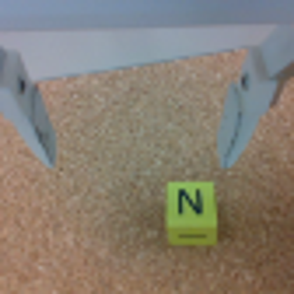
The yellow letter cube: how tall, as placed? approximately 34mm
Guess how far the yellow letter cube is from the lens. approximately 253mm
